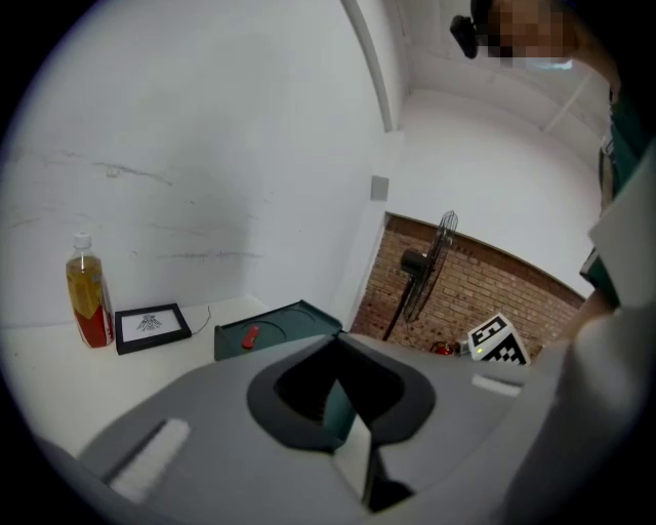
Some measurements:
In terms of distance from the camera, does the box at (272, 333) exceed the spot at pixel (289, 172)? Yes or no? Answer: no
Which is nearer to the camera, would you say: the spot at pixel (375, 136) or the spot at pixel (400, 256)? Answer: It's the spot at pixel (375, 136).
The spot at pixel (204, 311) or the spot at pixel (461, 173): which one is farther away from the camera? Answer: The spot at pixel (461, 173) is the more distant one.
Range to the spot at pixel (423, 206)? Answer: The camera is 113.9 cm from the spot at pixel (423, 206).
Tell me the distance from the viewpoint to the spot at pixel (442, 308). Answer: About 122.6 cm.
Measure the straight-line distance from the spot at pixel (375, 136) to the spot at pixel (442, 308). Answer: Close to 157.6 cm.
